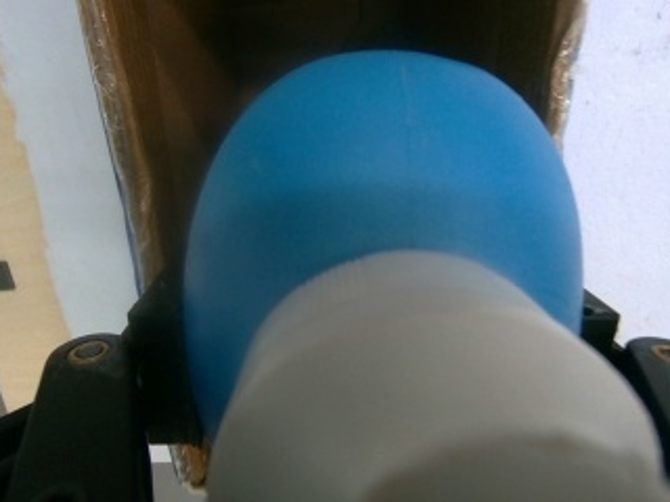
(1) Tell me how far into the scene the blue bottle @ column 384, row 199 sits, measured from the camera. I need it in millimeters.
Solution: 81
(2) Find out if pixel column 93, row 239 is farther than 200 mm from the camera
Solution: Yes.
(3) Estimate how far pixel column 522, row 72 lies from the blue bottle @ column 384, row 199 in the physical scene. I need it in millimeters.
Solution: 49
